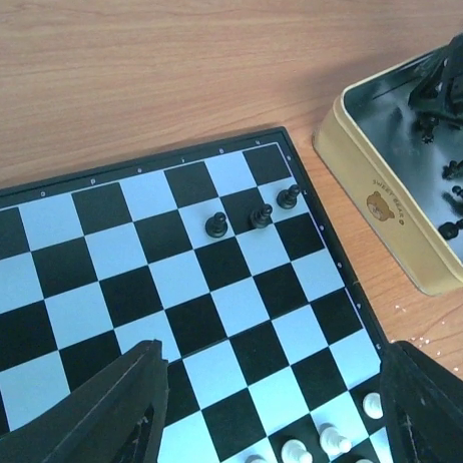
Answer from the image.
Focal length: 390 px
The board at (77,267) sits 19.2 centimeters from the gripper's fingertips.
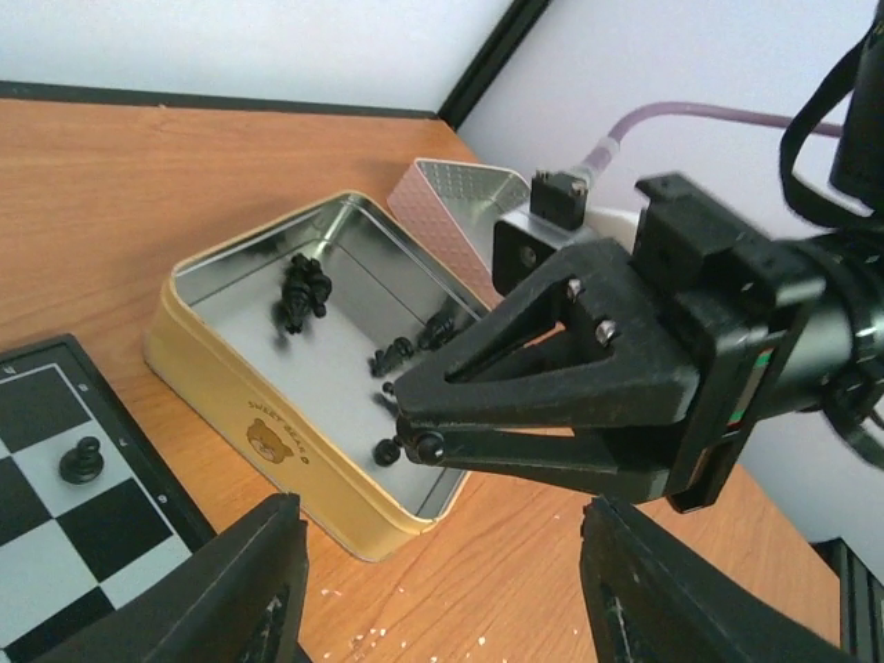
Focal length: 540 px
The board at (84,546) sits 18.6 centimeters from the gripper's fingertips.
